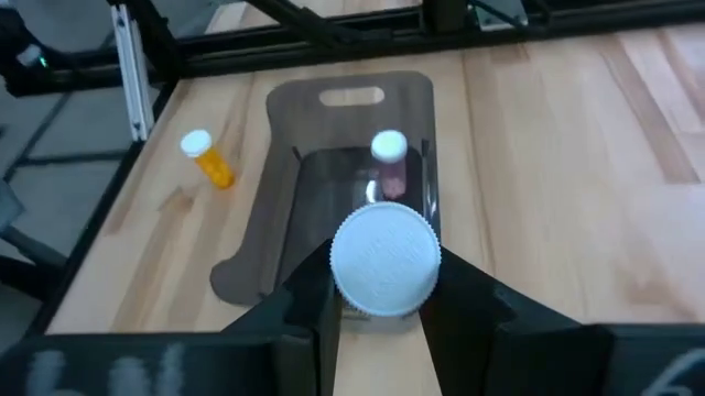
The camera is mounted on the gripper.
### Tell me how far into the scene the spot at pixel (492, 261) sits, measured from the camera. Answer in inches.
10.8 inches

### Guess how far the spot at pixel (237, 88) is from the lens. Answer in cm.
46.2 centimeters

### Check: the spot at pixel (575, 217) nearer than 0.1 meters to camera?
no

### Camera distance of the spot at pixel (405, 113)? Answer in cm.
31.6 centimeters

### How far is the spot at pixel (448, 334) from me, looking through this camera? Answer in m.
0.079 meters

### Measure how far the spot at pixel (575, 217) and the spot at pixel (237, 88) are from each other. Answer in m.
0.403 meters

